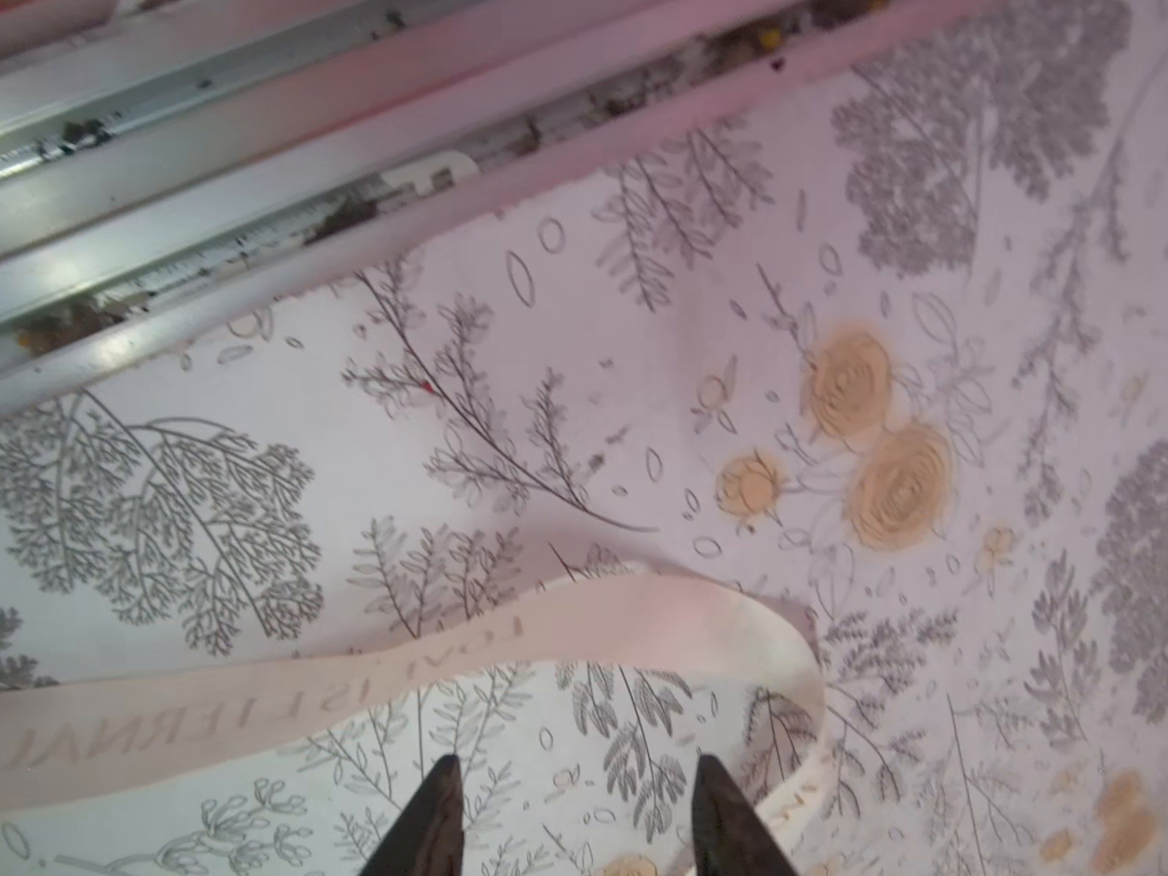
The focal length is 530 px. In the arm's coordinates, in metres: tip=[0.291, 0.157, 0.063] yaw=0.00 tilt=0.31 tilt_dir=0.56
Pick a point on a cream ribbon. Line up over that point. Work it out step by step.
Cream ribbon: pixel (71, 741)
Spot straight below the gripper: (523, 621)
Error right in the image ≈ -0.103 m
Error up in the image ≈ -0.010 m
Image right, in the arm's axes = (cos(yaw), sin(yaw)) = (cos(0.00), sin(0.00)) = (1.000, 0.000)
Image up, in the arm's axes = (-sin(yaw), cos(yaw)) = (0.000, 1.000)
Move = error right × image right + error up × image up = -0.103 × (1.000, 0.000) + (-0.010) × (0.000, 1.000) = (-0.103, -0.010) m
Target = tip + move = (0.291, 0.157) + (-0.103, -0.010) = (0.188, 0.147) m
Length of the move = √((-0.103)² + (-0.010)²) = 0.103 m
Already lined up (within 0.02 m)? 0.103 ≥ 0.02, so no
